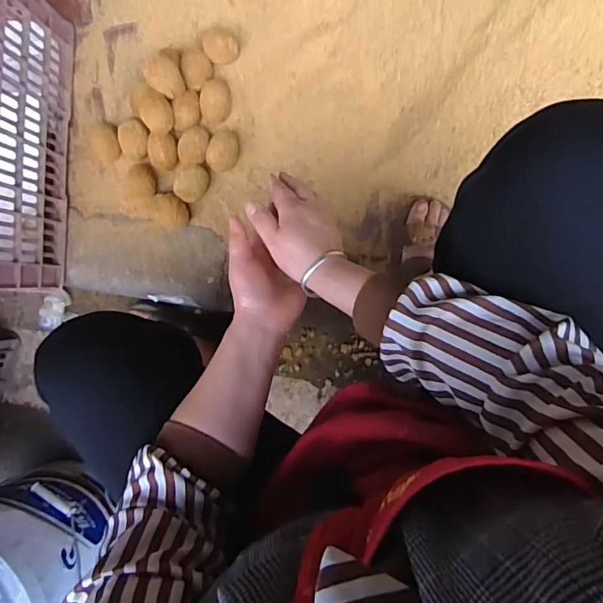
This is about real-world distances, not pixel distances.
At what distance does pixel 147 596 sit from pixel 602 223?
0.435 metres

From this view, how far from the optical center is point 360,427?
41.4 cm

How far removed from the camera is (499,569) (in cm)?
19.4

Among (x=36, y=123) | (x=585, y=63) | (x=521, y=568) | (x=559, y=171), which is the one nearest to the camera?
(x=521, y=568)

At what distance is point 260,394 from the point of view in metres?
0.465

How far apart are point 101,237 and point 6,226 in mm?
152

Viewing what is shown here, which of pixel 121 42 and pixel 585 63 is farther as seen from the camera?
pixel 121 42

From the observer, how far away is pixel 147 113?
735 mm

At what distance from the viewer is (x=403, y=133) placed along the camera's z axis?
0.757 meters

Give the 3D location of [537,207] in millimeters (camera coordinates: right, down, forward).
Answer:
(199, -79, 413)

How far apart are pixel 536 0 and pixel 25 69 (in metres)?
0.707

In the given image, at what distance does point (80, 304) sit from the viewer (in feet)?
3.090

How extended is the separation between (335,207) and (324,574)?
646 mm

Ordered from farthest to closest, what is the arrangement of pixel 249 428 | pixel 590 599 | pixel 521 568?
pixel 249 428 > pixel 521 568 > pixel 590 599

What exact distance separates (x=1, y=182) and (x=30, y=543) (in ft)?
1.632

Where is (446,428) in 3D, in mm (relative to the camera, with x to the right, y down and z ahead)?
(117, 102, 392)

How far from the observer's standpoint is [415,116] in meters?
0.747

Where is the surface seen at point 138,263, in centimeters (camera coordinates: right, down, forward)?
(-27.4, -6.4, 82.1)

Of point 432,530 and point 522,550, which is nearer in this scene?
point 522,550

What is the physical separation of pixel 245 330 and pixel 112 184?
0.505 metres

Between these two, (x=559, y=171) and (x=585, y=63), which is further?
(x=585, y=63)

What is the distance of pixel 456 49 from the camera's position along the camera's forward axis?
2.270 feet

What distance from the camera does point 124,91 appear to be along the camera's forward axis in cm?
81.3
